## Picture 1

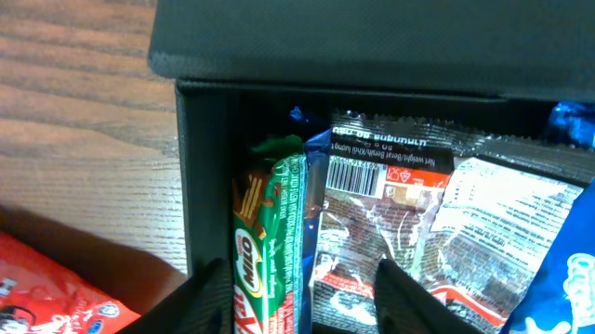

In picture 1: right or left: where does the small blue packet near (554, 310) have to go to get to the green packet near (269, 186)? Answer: left
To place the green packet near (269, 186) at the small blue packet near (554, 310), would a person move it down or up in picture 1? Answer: down
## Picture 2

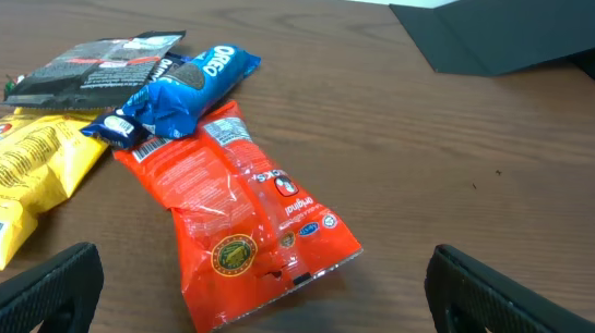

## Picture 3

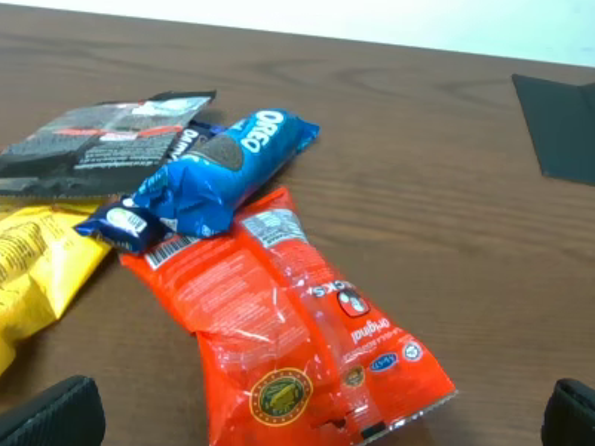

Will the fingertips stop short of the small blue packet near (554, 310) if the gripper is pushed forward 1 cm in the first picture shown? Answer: yes
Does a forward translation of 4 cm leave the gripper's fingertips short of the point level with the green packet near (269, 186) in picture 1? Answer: no
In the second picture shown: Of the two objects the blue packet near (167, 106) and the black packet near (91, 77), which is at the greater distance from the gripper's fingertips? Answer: black packet
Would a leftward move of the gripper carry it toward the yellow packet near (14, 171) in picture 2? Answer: yes
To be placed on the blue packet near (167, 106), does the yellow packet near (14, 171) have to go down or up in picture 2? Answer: up
